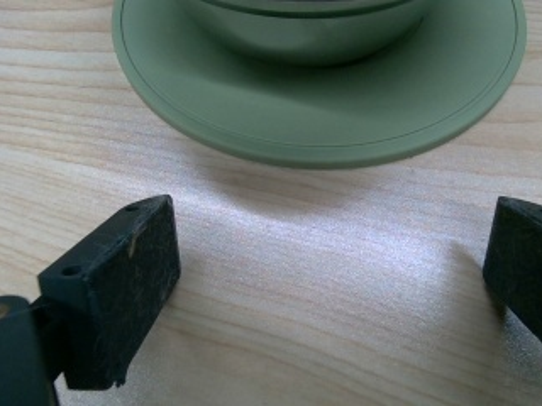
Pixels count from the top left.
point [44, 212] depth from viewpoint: 11.4 cm
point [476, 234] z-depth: 10.1 cm
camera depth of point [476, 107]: 11.7 cm
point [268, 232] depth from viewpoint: 10.6 cm
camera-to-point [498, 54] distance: 12.7 cm
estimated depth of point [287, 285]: 9.9 cm
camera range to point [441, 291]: 9.5 cm
